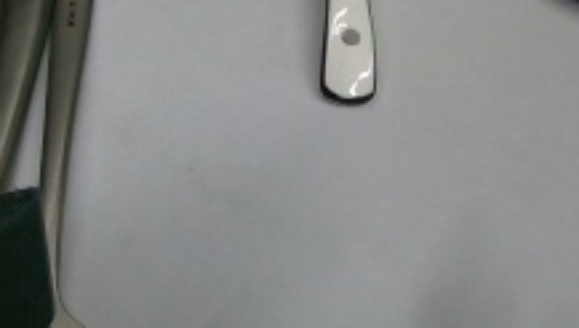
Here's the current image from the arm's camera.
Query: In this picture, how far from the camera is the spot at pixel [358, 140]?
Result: It's 17.4 cm away.
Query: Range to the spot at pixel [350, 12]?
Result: The depth is 19.1 cm.
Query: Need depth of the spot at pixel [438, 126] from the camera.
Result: Roughly 18.1 cm.
